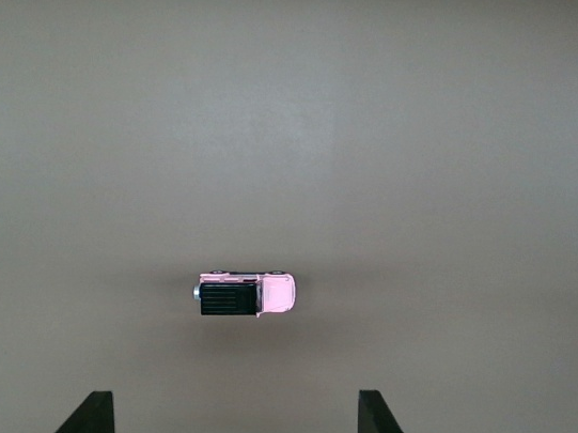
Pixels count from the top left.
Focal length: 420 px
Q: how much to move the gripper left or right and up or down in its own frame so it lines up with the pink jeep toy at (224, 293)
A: 0.038 m left, 0.033 m down
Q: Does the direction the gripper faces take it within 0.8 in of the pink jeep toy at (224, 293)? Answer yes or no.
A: no
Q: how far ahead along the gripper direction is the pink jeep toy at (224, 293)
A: 0.350 m
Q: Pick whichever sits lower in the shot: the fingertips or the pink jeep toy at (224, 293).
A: the fingertips
